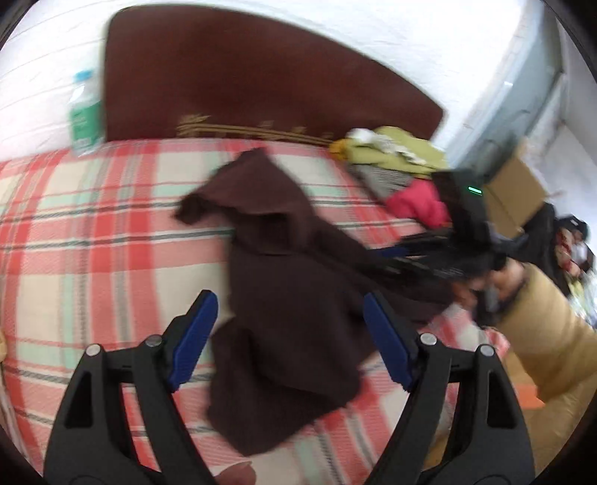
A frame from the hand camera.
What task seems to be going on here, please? Handling or folding a garment
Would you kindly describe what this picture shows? A wide-angle view from a gripper shows a dark brown garment spread on a plaid-covered bed, with a bottle, a pile of clothes and a person's arm holding another device nearby.
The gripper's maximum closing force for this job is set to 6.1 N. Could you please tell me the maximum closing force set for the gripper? 6.1 N
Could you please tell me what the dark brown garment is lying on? A plaid bedspread
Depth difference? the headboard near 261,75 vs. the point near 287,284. ~0.092 m.
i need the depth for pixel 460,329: ~0.301 m.
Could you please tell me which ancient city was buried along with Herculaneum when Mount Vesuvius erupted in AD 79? Pompeii
